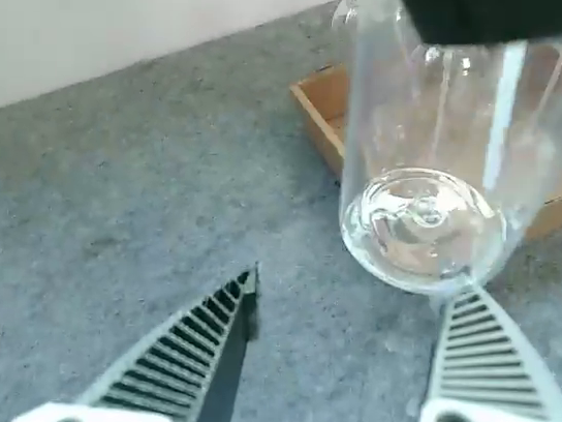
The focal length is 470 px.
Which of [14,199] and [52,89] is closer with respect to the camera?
[14,199]

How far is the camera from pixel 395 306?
250 millimetres

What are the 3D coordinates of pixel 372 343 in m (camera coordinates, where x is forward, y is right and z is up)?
(0.240, 0.047, -0.068)

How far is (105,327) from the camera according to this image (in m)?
0.273

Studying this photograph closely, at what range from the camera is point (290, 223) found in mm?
296

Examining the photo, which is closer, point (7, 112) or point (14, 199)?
point (14, 199)

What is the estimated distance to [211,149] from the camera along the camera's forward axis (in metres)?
0.352

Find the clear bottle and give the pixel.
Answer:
(427, 158)

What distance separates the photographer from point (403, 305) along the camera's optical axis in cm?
25.0

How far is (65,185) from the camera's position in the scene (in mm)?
356

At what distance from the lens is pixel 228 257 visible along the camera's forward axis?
0.288 meters

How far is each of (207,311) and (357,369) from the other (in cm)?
14.5

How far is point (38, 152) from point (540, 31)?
1.287 feet

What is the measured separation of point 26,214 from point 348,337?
253 mm

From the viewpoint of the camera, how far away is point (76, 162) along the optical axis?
370 millimetres

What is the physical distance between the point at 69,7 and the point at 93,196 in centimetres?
16.8

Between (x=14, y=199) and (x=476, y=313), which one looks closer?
(x=476, y=313)

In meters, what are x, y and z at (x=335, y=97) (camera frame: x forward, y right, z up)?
(0.347, 0.040, 0.084)
